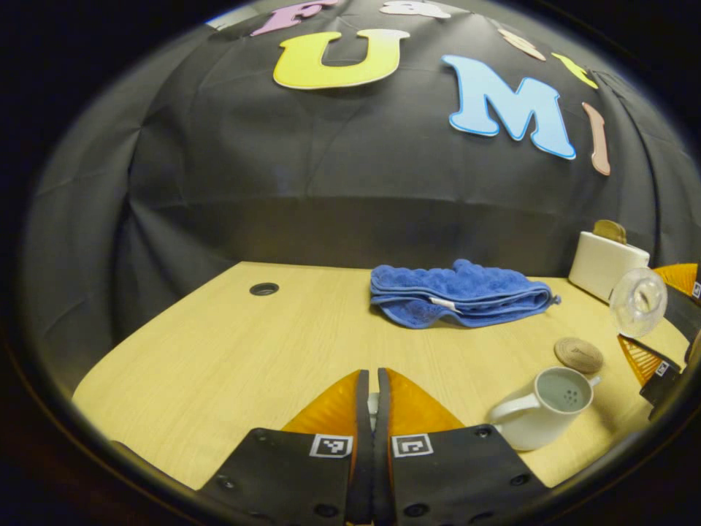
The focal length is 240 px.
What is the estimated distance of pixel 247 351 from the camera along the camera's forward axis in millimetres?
256

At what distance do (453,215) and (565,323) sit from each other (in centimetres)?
35.2

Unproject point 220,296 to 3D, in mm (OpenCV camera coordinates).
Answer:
(-256, 71, 405)

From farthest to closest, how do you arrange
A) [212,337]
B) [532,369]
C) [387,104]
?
[387,104]
[212,337]
[532,369]

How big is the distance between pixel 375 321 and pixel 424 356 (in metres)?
0.105

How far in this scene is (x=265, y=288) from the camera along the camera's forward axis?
452 millimetres

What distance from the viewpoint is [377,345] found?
283 millimetres

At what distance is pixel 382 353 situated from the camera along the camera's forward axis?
26.8 centimetres

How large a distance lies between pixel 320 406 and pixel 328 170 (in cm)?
49.1

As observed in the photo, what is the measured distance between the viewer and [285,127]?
0.437 metres

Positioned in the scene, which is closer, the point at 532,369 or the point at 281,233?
the point at 532,369

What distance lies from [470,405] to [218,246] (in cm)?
65.7

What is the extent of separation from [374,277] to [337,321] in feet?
0.409

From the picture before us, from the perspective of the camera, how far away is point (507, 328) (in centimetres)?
30.1

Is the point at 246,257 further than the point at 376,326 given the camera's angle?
Yes

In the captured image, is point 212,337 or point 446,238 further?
point 446,238

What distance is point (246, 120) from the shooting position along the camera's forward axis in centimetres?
42.1

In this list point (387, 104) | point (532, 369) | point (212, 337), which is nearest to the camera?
point (532, 369)

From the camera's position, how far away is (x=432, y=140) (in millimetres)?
422

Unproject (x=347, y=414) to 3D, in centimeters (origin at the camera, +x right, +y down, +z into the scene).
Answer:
(-0.3, 7.3, 8.0)

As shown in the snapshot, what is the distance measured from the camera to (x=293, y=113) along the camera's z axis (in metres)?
0.423

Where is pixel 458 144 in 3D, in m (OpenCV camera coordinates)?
(0.230, -0.302, 0.414)

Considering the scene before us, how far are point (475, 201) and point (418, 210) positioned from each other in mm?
135
